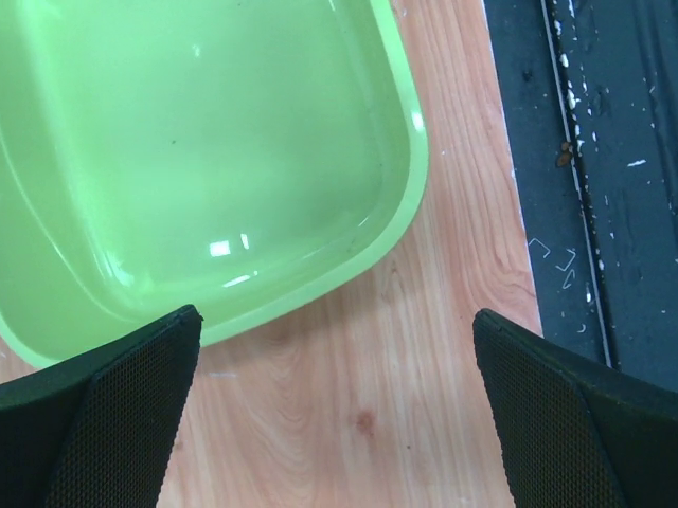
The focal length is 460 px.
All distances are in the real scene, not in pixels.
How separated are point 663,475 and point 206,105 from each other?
12.70 inches

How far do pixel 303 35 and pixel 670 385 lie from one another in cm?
30.4

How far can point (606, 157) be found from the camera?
25.8 cm

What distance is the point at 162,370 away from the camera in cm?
11.8

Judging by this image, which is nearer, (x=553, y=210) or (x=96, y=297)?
(x=553, y=210)

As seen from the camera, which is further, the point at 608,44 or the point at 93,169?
the point at 93,169

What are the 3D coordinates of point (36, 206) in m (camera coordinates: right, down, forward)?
(-0.219, -0.034, 0.328)

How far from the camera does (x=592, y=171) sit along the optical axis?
0.856ft

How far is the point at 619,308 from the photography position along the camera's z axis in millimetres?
256

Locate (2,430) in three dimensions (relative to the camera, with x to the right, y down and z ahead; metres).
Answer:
(-0.047, 0.024, 0.062)

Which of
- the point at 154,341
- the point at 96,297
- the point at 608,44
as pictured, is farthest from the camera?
the point at 96,297

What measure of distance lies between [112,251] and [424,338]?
0.774ft

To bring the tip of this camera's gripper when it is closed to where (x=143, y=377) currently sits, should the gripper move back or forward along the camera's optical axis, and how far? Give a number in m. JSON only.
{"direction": "back", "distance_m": 0.043}

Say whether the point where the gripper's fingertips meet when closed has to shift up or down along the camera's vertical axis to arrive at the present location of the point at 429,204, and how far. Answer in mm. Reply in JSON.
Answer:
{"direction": "up", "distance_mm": 50}

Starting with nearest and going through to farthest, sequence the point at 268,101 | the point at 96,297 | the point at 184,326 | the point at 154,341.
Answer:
the point at 154,341 < the point at 184,326 < the point at 268,101 < the point at 96,297

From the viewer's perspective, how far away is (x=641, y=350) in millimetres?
253

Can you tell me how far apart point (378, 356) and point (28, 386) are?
0.229m

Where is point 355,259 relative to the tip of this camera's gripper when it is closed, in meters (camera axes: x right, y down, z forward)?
(0.009, -0.017, 0.067)

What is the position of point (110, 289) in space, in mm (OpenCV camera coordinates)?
(-172, 27, 342)

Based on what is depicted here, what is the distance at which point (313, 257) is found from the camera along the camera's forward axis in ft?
0.988

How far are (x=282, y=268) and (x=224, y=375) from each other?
3.42 inches

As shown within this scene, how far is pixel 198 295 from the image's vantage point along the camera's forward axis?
1.059 ft

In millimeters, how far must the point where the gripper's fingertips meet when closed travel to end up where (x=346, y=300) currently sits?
147

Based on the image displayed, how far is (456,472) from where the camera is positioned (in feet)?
0.916

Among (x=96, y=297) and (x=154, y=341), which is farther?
(x=96, y=297)

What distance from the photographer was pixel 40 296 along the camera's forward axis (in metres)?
0.298

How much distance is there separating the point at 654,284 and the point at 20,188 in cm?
41.3
